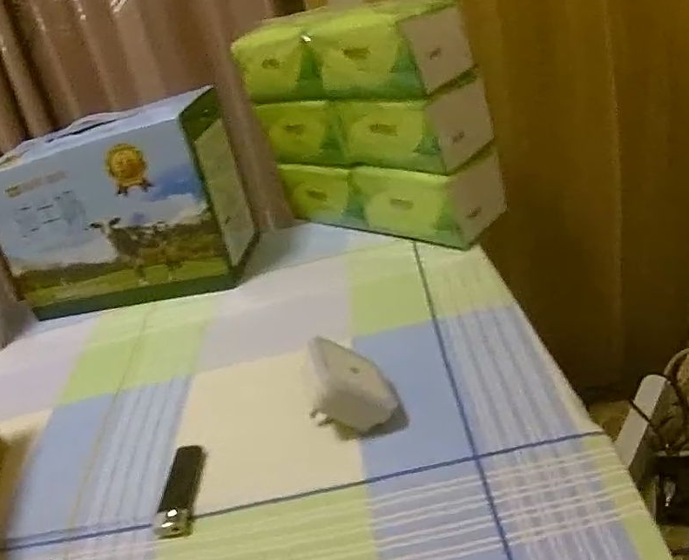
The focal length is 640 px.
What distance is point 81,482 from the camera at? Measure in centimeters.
Its depth is about 47.6 cm.
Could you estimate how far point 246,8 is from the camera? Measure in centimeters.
146.0 cm, roughly.
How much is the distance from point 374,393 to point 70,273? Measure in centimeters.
Close to 44.2 cm.
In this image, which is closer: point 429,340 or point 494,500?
Going with point 494,500.
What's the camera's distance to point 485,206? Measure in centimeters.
About 68.7 cm from the camera.
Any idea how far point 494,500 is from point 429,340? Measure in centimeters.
Roughly 18.5 cm.
